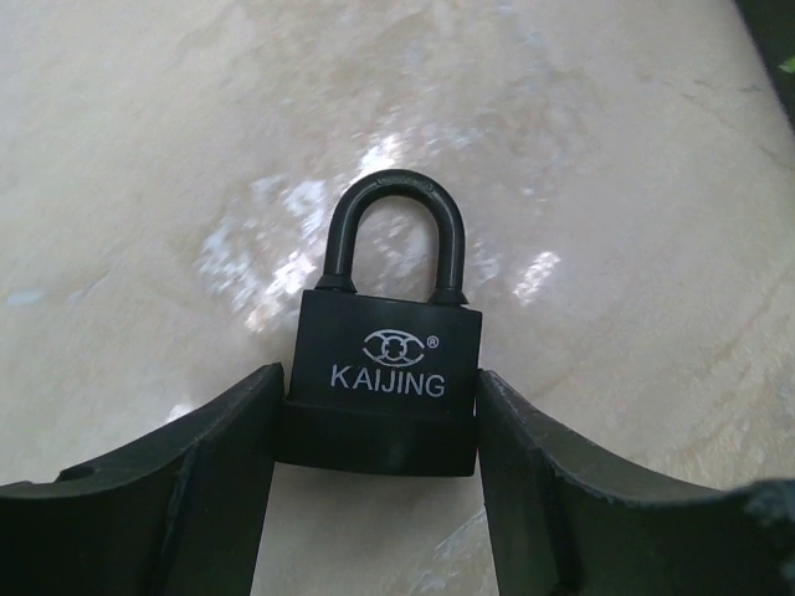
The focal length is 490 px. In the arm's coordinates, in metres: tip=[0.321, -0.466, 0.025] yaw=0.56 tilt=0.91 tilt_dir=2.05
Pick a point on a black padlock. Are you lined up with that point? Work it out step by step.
Black padlock: pixel (388, 374)
Going straight down, the gripper lands at: (378, 381)
Offset right in the image ≈ 0.002 m
Offset up in the image ≈ 0.003 m
Image right, in the arm's axes = (cos(yaw), sin(yaw)) = (cos(0.56), sin(0.56)) = (0.847, 0.531)
Image up, in the arm's axes = (-sin(yaw), cos(yaw)) = (-0.531, 0.847)
Move = offset right * image right + offset up * image up = 0.002 * (0.847, 0.531) + 0.003 * (-0.531, 0.847) = (0.000, 0.004) m
Goal = tip + move = (0.321, -0.466) + (0.000, 0.004) = (0.321, -0.462) m
Distance to move = sqrt(0.000^2 + 0.004^2) = 0.004 m
Lined up (within 0.02 m)? 0.004 < 0.02, so yes
